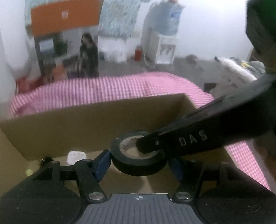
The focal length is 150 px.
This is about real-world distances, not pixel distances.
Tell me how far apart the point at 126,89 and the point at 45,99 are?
208 mm

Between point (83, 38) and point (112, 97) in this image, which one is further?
point (83, 38)

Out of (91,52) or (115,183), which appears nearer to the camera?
(115,183)

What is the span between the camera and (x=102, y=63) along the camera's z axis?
1409 millimetres

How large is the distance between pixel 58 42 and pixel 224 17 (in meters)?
2.037

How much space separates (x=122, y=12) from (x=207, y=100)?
133.7 cm

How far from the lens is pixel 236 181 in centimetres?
6.3

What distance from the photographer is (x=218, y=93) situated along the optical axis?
65.0cm

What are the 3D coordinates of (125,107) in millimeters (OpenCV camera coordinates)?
(-19, -6, 214)

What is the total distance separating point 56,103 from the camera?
1.051 ft

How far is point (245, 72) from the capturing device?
1.558 ft

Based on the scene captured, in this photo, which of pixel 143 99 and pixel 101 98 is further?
pixel 101 98

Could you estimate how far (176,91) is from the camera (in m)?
0.399

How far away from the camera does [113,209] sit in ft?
0.166

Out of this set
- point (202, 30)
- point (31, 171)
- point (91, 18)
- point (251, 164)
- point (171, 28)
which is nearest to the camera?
point (31, 171)

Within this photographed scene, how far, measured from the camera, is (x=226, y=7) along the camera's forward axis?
4.454 feet

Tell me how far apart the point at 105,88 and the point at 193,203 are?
340 mm

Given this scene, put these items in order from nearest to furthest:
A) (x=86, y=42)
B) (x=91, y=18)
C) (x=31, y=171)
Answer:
(x=31, y=171) < (x=91, y=18) < (x=86, y=42)

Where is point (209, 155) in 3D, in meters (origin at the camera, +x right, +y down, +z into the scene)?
(0.099, 0.059, 0.180)

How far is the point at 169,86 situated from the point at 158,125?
190mm

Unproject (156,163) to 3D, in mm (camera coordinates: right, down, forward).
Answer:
(16, 44, 119)

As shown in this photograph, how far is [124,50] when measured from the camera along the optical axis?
60.24 inches

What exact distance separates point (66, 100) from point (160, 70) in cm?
126.0
